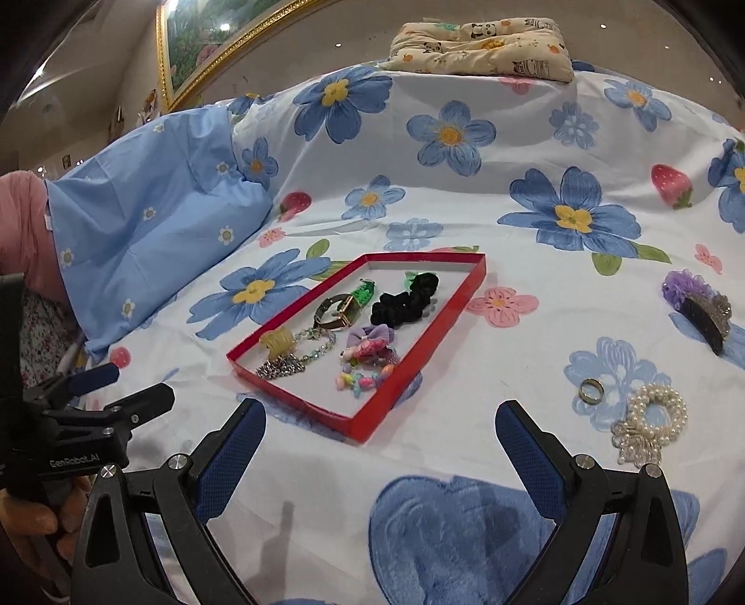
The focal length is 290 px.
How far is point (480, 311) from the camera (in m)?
0.301
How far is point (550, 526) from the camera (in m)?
0.094
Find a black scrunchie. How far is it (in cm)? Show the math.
Location: (399, 309)
Edges: (370, 322), (436, 287)
Apparent size = √((436 − 370)² + (322 − 287)²) = 75 px
Actual size ≈ 8.4 cm
Distance from the camera = focal length × actual size / apparent size = 290 × 8.4 / 75 = 32.5 cm
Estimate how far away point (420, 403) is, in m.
0.216
